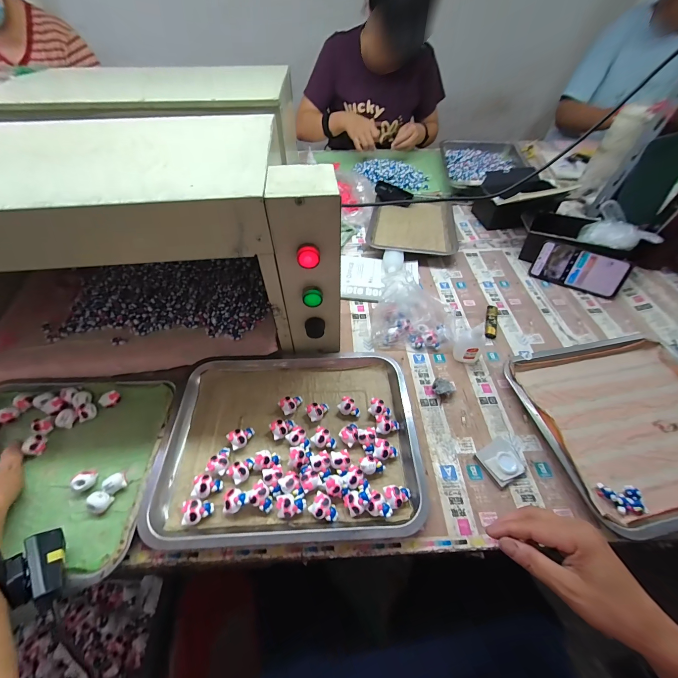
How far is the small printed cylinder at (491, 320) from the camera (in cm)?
57.9
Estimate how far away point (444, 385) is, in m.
0.473
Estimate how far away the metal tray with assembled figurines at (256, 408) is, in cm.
42.3
